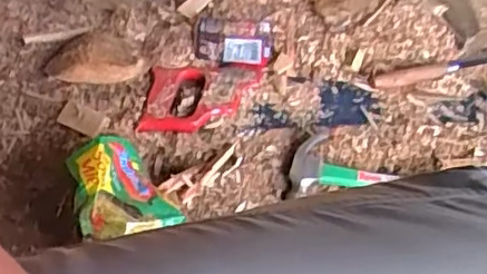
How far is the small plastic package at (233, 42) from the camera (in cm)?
84.9
